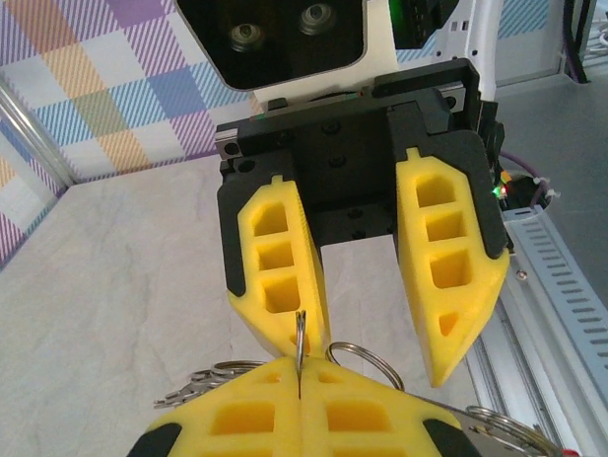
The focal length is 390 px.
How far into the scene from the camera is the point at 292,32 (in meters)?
0.10

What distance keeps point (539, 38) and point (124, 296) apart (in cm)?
76.1

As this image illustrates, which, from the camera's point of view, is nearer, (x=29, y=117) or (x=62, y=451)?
(x=62, y=451)

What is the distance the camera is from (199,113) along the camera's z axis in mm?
773

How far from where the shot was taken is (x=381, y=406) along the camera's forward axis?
6.9 centimetres

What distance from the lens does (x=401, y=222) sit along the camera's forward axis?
0.12 m

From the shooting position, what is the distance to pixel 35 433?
401 mm

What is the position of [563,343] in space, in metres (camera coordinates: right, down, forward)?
(0.227, 0.101, 0.338)

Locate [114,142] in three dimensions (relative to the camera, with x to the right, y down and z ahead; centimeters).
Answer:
(-40.8, -18.5, 82.4)

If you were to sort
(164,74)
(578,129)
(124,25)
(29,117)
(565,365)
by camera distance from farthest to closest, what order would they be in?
(29,117) → (164,74) → (124,25) → (578,129) → (565,365)

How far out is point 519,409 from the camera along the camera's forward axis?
309 mm

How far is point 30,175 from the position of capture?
796 millimetres

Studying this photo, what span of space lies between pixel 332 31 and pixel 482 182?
59 mm

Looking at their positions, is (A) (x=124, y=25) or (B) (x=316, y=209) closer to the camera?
(B) (x=316, y=209)

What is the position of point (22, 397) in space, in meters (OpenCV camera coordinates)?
(-0.330, 0.198, 0.441)

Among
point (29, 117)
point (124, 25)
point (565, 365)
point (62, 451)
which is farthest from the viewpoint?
point (29, 117)

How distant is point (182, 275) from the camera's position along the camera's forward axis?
529mm

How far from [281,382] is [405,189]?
66 millimetres

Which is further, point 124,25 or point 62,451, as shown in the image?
point 124,25

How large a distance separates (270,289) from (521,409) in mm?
297

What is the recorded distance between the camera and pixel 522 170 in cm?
51.2

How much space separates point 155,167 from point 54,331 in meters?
0.39

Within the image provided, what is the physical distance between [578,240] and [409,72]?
381 millimetres
